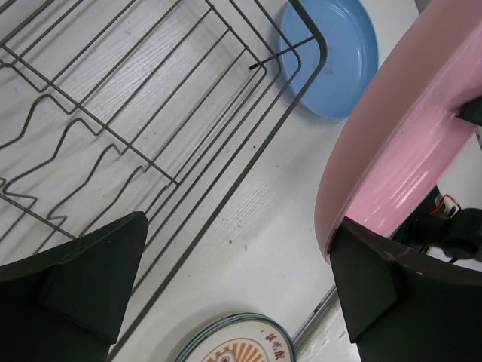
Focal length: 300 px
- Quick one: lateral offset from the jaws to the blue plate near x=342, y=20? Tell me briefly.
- Roughly 16.3 centimetres right for the blue plate near x=342, y=20.
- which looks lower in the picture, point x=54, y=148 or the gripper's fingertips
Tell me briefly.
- The gripper's fingertips are lower in the picture.
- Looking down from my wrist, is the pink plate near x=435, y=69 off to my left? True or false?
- false
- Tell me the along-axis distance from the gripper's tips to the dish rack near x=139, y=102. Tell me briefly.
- Roughly 20.8 centimetres.
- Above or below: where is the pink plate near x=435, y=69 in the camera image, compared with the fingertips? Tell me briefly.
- The pink plate near x=435, y=69 appears above the fingertips in the camera image.
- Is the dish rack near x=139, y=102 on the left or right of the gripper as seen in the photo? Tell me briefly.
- Left, I think.
